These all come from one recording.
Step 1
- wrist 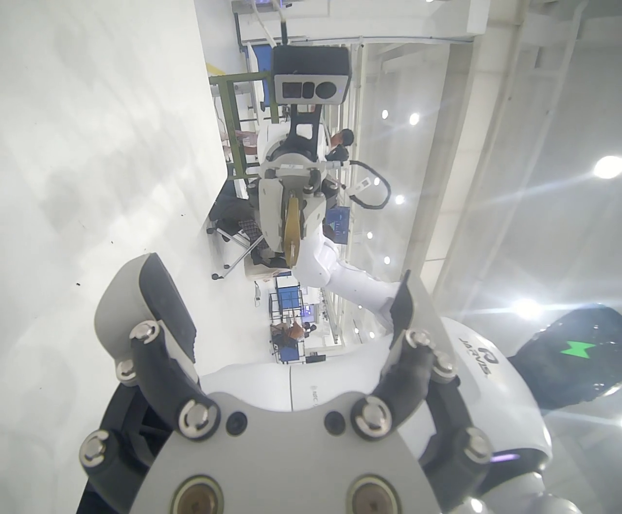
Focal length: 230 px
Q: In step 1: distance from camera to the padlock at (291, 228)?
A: The range from the camera to the padlock at (291, 228) is 0.17m.
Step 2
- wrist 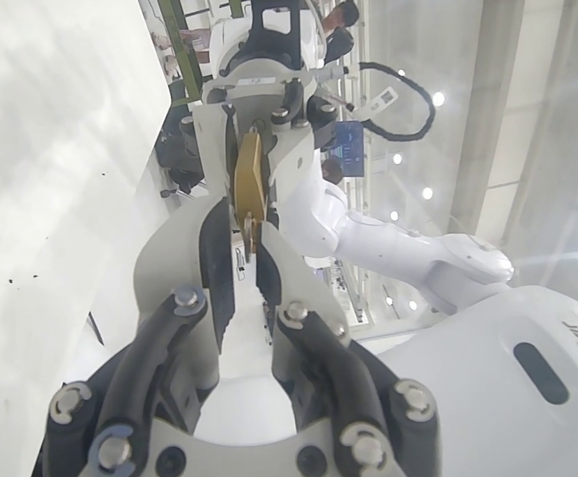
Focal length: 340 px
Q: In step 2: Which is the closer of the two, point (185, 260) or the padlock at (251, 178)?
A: Between point (185, 260) and the padlock at (251, 178), the one more in the foreground is point (185, 260).
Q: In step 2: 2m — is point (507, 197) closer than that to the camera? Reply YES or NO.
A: NO
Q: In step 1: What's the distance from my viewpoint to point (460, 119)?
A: Point (460, 119) has a depth from the camera of 3.15m.
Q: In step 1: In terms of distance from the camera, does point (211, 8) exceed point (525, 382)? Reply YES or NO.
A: YES
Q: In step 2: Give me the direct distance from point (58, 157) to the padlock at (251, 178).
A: Point (58, 157) and the padlock at (251, 178) sit about 0.21m from each other.
